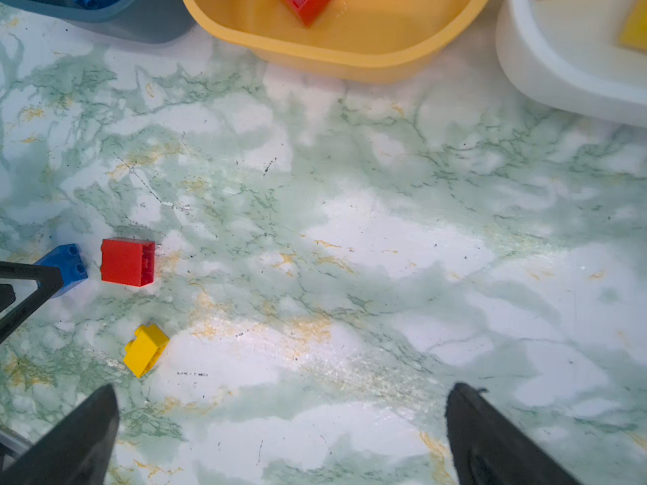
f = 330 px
- Suppose the picture is shown in a mirror. Does the white container at pixel (x=566, y=64) then appear on the right? Format: JSON
- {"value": "no"}
- If the image centre were the origin and the x-axis pointed right, would the white container at pixel (x=566, y=64)'s x value be negative or positive? Format: JSON
- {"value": "positive"}
